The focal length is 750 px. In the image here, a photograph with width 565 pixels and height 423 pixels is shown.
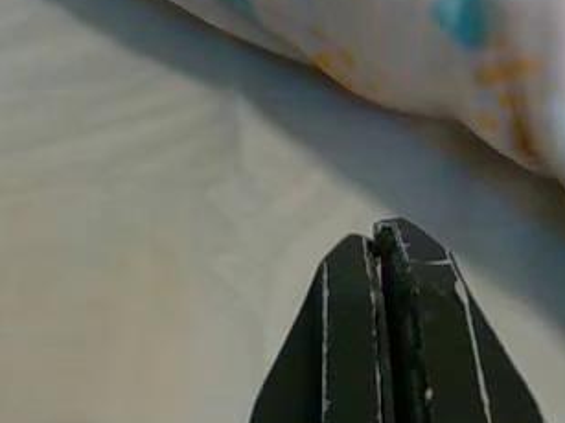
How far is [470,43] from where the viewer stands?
24.9 centimetres

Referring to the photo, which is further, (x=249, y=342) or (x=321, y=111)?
(x=321, y=111)

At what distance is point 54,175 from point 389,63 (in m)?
0.144

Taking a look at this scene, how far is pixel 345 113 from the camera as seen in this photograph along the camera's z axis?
322 mm

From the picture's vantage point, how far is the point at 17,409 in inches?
9.89

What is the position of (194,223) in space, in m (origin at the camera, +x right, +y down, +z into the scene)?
(-0.034, 0.004, 0.295)

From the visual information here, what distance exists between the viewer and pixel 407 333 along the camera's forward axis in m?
0.080

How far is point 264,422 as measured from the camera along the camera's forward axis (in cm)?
7.6

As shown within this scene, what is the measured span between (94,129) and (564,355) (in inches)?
8.29

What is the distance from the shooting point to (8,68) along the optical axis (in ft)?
1.168

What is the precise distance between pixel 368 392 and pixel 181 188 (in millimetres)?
238

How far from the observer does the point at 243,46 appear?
1.158 ft

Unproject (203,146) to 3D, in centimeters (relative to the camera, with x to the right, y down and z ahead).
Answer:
(-3.3, -2.8, 31.9)

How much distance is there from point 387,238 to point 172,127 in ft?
0.796

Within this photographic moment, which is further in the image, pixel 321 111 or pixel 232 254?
pixel 321 111

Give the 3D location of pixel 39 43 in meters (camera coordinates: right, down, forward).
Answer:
(-0.117, -0.082, 0.367)

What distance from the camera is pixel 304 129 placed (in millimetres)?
319

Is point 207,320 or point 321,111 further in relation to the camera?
point 321,111

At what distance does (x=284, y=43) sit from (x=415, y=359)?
24.8 centimetres

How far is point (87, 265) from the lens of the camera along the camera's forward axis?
28.5 centimetres

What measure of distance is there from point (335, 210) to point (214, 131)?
68mm
